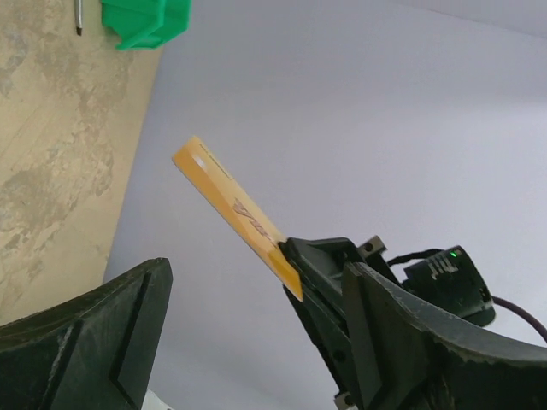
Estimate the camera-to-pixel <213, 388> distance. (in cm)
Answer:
69.7 cm
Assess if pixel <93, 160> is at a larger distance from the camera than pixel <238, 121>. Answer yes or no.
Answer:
no
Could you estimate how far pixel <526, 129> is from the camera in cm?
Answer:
73.5 cm
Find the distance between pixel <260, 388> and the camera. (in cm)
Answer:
69.7 cm
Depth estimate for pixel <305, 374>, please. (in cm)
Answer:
69.8 cm
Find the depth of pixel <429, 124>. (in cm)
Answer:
74.0 cm
